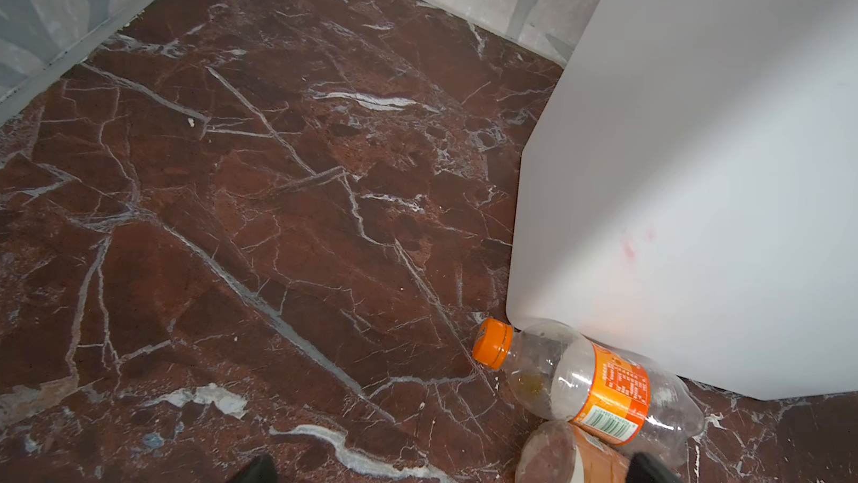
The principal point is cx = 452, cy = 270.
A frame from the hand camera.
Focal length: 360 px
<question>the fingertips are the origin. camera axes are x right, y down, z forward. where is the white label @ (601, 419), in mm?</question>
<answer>(97, 38, 137)</answer>
